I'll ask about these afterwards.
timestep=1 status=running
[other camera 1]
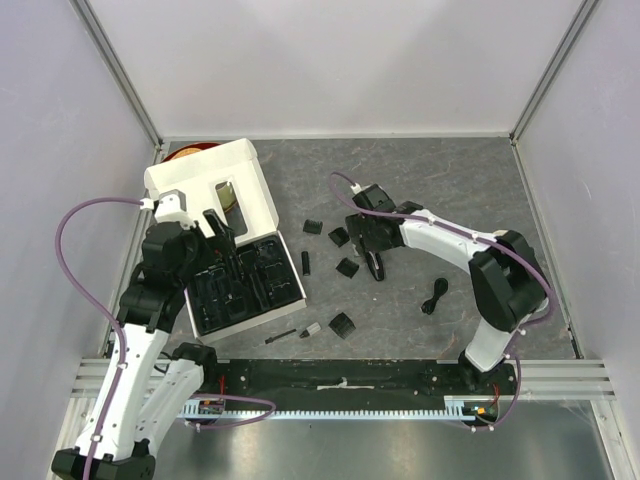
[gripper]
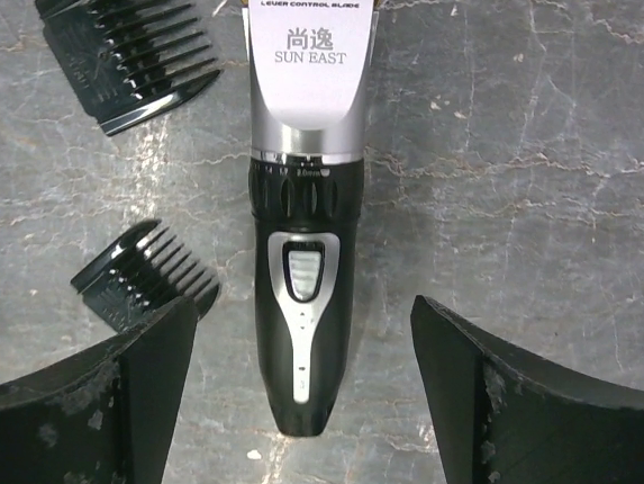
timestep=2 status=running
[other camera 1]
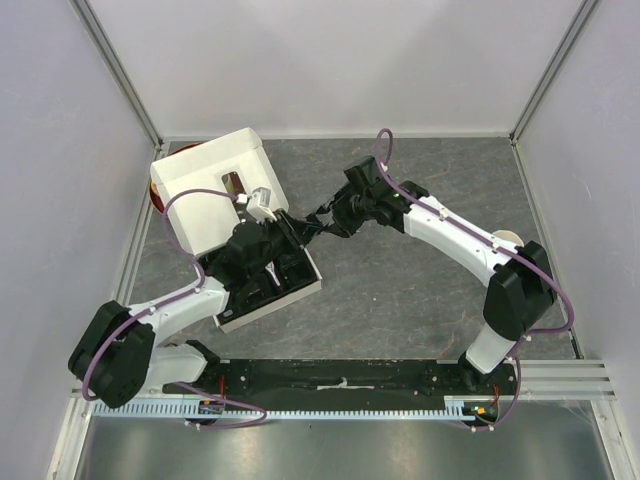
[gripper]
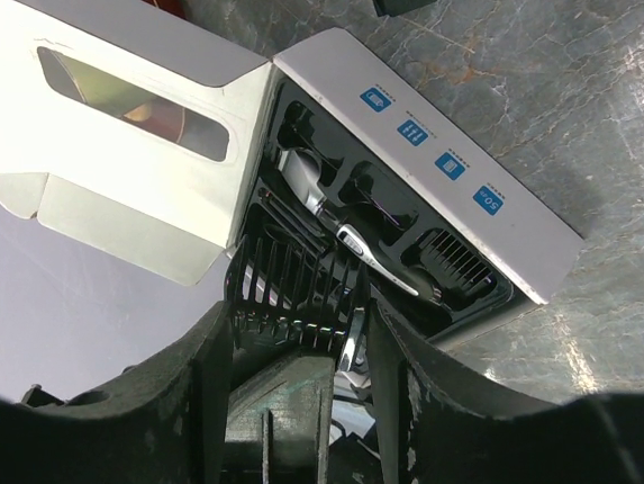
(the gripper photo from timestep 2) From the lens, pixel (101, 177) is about 43.3 cm away.
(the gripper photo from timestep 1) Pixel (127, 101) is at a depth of 15.7 cm.
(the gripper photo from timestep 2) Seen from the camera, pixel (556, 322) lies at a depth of 31.4 cm.
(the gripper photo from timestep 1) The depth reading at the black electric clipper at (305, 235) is 14.5 cm.
